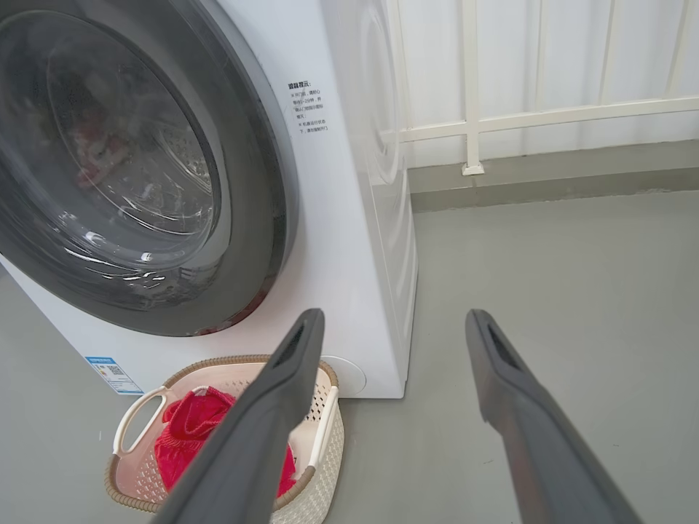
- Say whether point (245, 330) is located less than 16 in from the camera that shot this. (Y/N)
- N
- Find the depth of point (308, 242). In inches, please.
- around 18.1 in
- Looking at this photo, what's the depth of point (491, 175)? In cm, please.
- around 122.2 cm
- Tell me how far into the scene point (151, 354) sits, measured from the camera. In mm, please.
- around 660 mm
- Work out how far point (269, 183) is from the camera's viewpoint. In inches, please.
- around 15.0 in
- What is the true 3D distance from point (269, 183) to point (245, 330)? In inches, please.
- around 11.0 in
